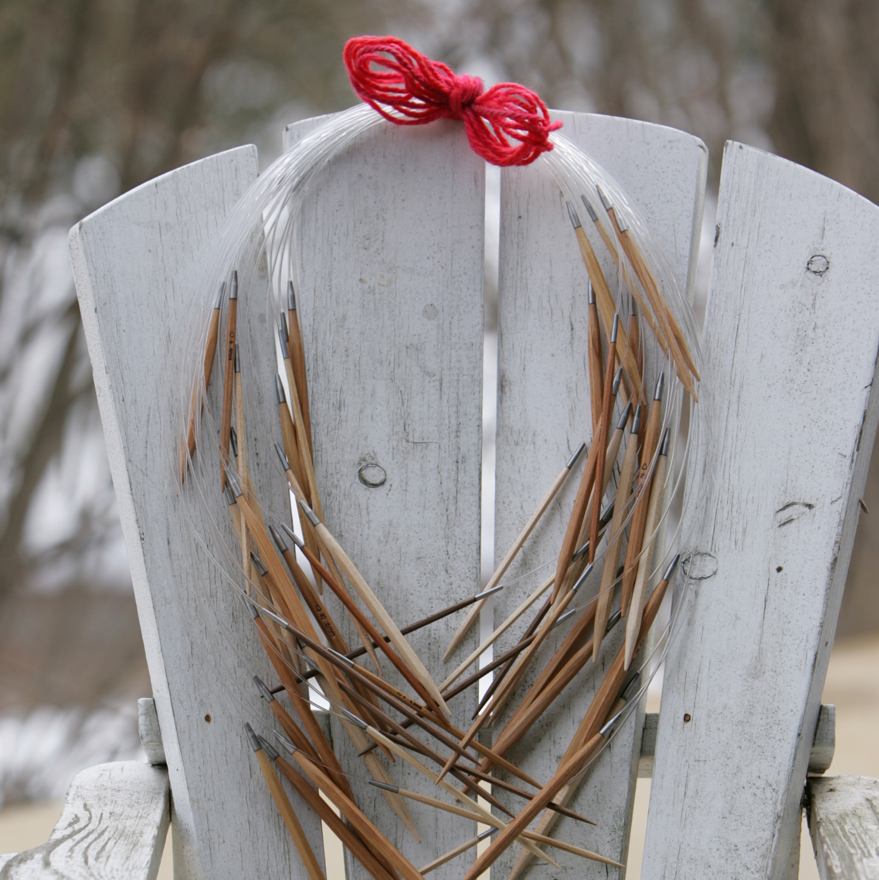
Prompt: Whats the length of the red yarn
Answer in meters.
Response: 0.112

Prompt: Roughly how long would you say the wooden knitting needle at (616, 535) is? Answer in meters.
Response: 0.128

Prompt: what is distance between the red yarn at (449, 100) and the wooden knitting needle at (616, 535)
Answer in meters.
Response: 0.233

